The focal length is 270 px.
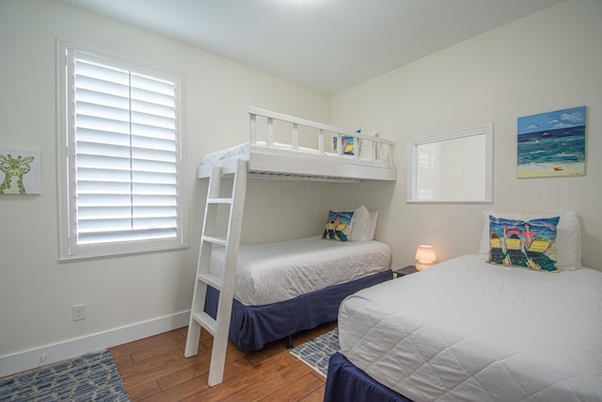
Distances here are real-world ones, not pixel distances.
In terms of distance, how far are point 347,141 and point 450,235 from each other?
5.35 ft

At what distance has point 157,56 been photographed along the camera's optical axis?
95.5 inches

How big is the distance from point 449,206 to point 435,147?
34.3 inches

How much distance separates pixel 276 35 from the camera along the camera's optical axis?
2.45 meters

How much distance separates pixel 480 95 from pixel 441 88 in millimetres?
383

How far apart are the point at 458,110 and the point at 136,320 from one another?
3455 mm

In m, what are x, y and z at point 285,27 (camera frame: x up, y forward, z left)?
(1.48, 2.34, 0.13)

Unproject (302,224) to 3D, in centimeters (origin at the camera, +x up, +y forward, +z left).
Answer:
(-30, 355, -2)

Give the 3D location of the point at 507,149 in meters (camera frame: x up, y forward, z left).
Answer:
(0.44, 2.31, -1.75)

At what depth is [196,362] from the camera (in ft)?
6.40

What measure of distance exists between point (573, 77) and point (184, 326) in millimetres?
3753

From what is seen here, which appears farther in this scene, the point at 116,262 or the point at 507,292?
the point at 116,262

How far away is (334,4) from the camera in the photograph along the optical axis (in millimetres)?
2062

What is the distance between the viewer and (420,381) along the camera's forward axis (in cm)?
100

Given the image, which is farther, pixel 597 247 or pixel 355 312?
pixel 597 247

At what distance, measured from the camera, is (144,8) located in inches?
81.7

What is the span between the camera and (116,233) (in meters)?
2.21

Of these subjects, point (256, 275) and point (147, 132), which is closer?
point (256, 275)

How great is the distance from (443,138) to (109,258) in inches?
125

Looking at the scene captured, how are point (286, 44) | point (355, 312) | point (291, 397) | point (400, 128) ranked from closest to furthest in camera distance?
point (355, 312) → point (291, 397) → point (286, 44) → point (400, 128)

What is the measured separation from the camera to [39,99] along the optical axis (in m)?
1.93

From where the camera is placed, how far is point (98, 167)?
2.14m

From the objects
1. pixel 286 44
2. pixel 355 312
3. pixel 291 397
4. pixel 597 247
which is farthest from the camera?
pixel 286 44
